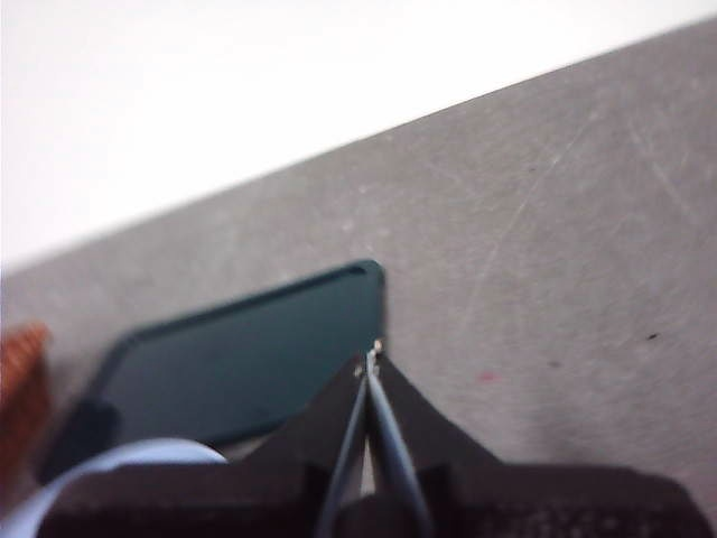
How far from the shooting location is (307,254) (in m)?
0.49

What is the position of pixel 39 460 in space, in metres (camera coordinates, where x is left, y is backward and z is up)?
(0.241, -0.371, -0.142)

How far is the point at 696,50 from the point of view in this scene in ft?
1.85

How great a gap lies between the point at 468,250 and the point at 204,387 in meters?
0.23

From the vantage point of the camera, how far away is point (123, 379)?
0.42 metres

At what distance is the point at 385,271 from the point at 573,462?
0.22 meters

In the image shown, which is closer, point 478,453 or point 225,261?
point 478,453

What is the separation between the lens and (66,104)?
0.71m

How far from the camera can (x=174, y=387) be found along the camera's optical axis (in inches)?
14.98

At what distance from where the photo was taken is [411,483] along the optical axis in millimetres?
77

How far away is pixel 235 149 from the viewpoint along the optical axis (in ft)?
2.47

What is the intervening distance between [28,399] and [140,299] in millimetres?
173

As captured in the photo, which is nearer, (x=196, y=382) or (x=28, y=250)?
(x=196, y=382)

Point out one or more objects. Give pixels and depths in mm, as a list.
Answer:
- tray (248, 353): 382 mm

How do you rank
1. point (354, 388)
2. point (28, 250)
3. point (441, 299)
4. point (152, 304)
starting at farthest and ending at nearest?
point (28, 250) → point (152, 304) → point (441, 299) → point (354, 388)

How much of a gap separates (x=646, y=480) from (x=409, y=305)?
0.31 m

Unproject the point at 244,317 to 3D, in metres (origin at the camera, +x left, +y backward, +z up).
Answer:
(0.104, -0.428, -0.043)

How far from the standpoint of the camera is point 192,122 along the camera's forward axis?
28.80 inches
